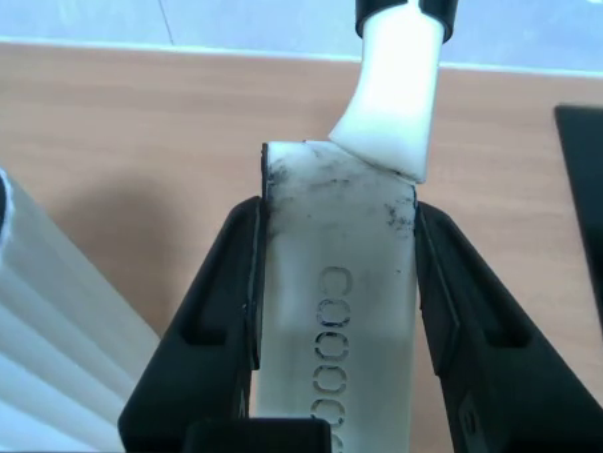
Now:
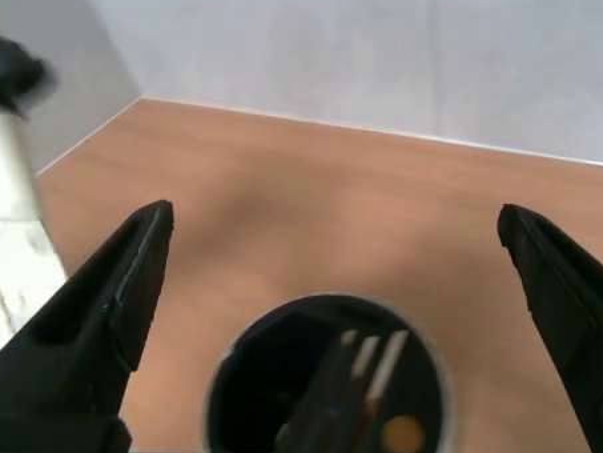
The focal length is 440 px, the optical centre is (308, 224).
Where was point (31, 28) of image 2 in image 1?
out of view
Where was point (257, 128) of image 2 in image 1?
out of view
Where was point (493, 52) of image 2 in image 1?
out of view
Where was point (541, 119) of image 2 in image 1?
[258, 17]
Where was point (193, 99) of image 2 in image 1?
out of view
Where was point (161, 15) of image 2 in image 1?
out of view
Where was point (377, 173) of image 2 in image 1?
[103, 96]
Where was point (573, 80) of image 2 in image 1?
out of view
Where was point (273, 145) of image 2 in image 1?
out of view
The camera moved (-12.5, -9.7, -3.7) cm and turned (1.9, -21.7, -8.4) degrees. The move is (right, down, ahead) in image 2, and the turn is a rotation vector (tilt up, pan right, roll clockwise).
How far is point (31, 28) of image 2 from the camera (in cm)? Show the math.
In image 1: out of view, so can't triangulate
Estimated depth ≈ 85.6 cm
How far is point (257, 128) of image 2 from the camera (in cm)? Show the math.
In image 1: out of view, so can't triangulate
Estimated depth ≈ 87.4 cm
